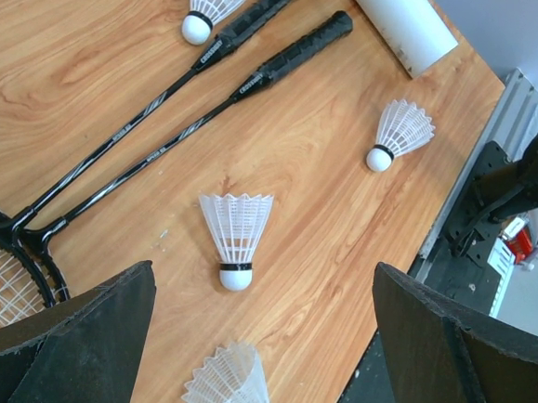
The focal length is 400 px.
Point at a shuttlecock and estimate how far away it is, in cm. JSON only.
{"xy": [235, 233], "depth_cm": 31.6}
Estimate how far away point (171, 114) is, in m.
0.361
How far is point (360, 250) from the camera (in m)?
0.415
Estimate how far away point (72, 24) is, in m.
0.342
